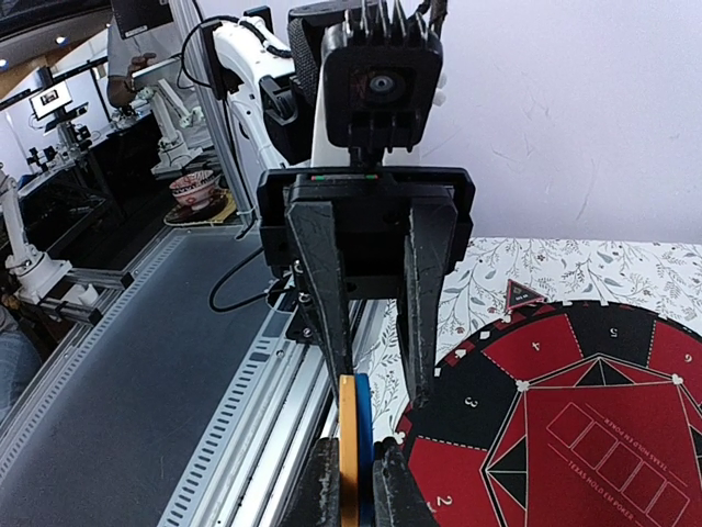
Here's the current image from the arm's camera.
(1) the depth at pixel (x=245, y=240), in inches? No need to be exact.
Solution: Looks like 29in.
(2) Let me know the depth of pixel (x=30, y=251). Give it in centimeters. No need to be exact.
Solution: That's 70cm.
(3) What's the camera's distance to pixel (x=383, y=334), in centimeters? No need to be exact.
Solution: It's 49cm away.
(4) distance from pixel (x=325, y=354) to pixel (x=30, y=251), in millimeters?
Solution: 979mm or so.
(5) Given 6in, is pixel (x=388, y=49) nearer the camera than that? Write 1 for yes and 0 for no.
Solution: 1
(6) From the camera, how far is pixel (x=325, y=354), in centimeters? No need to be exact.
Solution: Approximately 14cm.
